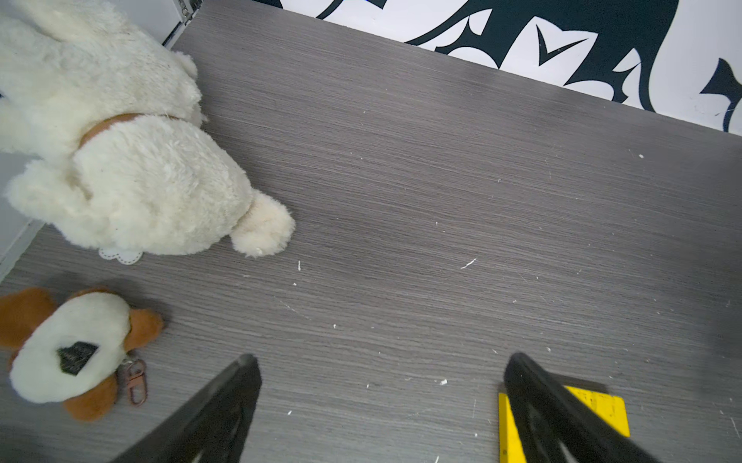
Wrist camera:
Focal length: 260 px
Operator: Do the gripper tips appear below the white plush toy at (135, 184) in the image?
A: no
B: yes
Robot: B
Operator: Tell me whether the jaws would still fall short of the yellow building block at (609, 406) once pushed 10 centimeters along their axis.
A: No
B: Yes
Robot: A
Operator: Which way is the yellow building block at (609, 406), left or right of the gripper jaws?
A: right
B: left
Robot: A
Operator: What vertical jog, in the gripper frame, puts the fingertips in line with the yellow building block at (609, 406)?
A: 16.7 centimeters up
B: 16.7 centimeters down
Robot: B
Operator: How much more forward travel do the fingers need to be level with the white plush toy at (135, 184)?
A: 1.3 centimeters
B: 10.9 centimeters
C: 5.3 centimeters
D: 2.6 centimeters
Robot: B
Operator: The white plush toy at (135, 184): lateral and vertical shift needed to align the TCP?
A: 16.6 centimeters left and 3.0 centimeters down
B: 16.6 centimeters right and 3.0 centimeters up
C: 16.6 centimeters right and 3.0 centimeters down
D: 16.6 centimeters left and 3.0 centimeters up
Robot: D
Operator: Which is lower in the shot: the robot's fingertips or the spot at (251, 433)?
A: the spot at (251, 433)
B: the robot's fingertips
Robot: A
